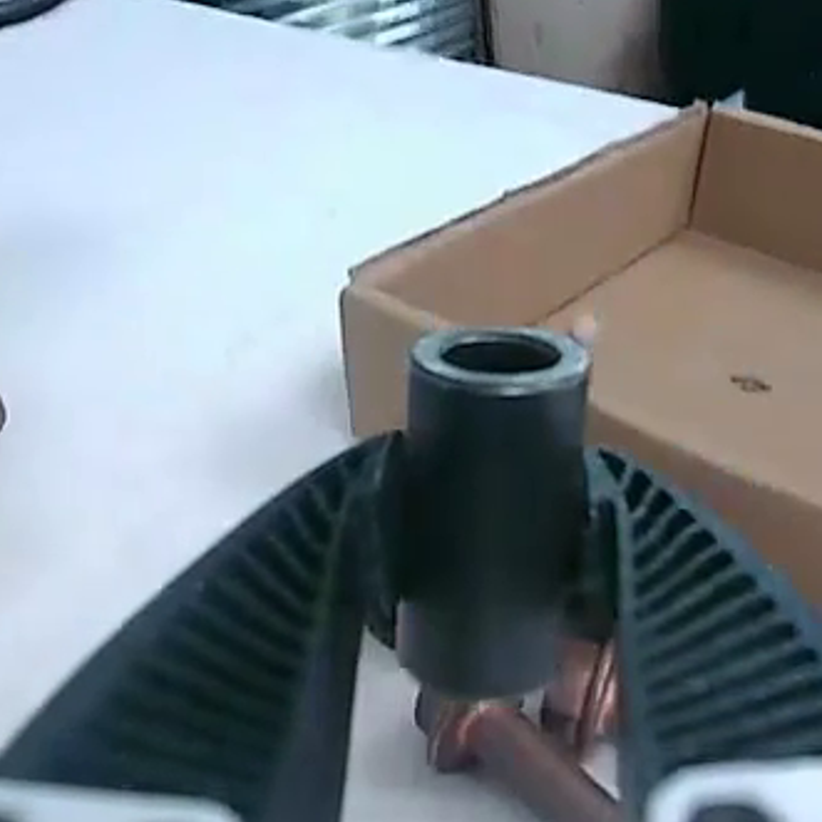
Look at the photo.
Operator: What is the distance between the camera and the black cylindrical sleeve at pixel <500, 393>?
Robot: roughly 11 centimetres
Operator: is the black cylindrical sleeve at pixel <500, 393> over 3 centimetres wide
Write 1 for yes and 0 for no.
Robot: 0
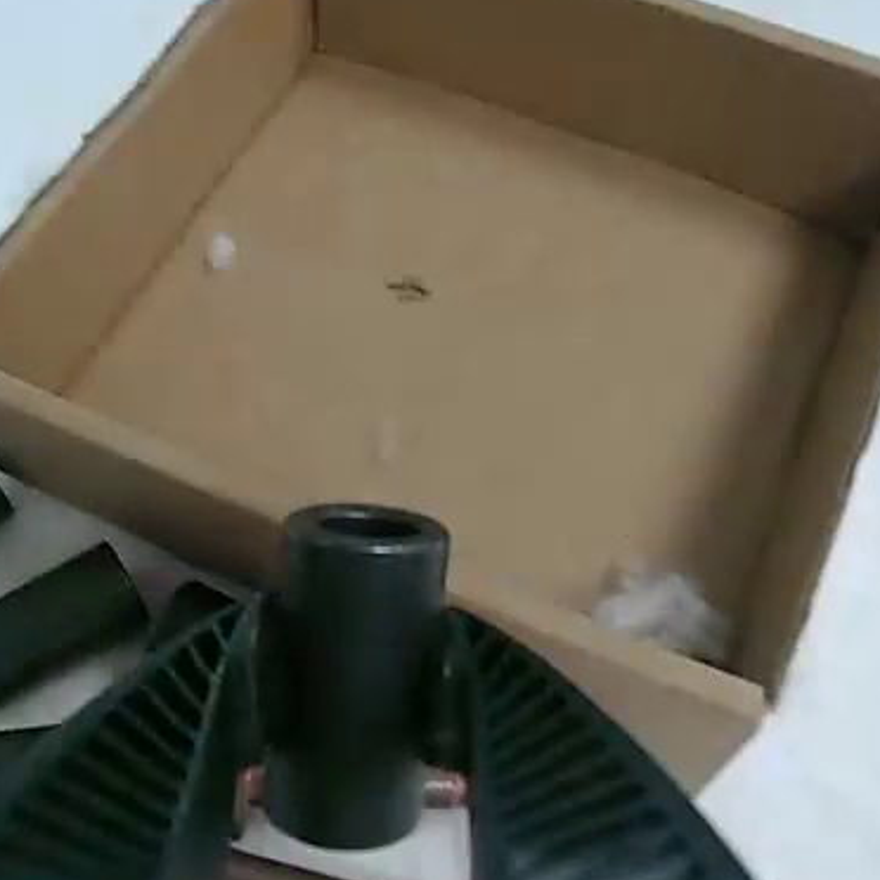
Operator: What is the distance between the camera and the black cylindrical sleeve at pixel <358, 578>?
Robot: roughly 12 centimetres
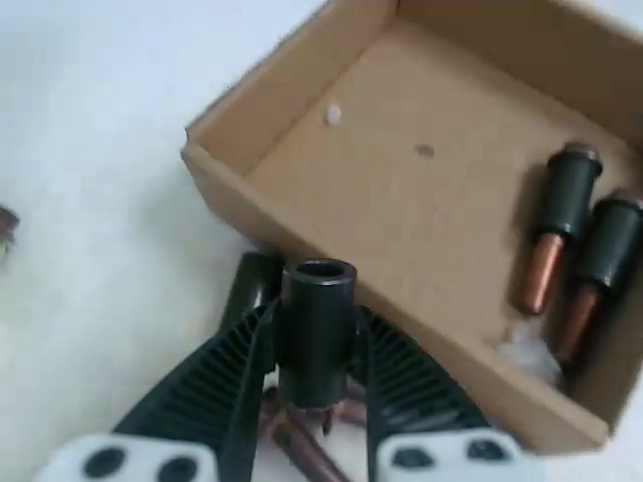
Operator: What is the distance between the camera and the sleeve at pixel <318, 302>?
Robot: roughly 11 centimetres
